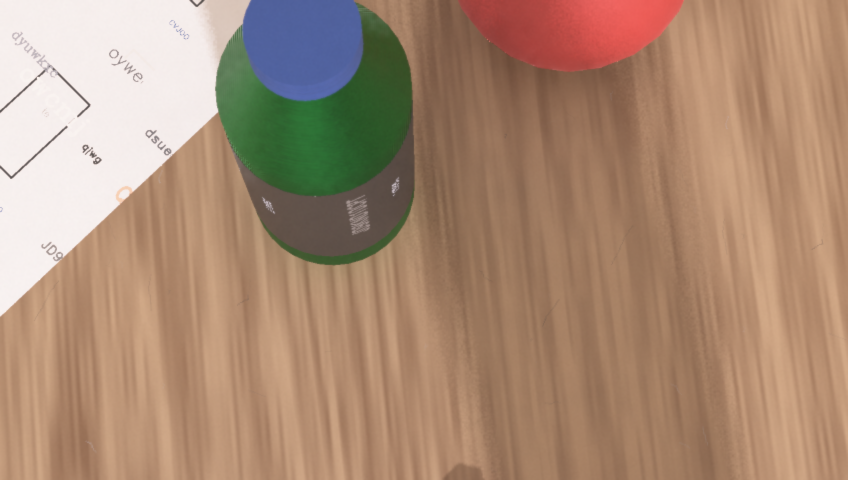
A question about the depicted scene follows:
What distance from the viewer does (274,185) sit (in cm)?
52.7

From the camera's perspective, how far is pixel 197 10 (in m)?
0.642

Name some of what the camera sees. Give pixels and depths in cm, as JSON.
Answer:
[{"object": "bottle", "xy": [320, 125], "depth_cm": 49.3}]

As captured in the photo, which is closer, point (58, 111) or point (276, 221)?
point (276, 221)

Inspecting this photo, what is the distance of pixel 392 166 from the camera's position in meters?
0.536

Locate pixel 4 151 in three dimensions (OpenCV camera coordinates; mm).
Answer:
(-142, -30, 631)

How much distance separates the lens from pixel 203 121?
633 millimetres

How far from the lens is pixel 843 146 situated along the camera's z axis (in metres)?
0.631

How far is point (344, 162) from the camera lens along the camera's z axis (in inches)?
19.98

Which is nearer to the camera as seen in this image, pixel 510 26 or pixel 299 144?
pixel 299 144

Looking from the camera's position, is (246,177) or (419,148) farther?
(419,148)

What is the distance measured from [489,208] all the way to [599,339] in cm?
5.7

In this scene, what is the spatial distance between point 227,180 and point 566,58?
12.3 cm

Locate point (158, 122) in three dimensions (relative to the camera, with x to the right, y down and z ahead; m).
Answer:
(-0.090, -0.040, 0.633)

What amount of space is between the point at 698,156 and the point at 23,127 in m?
0.229

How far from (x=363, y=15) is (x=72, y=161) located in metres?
0.163

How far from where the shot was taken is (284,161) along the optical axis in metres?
0.506

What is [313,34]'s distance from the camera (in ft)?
1.539
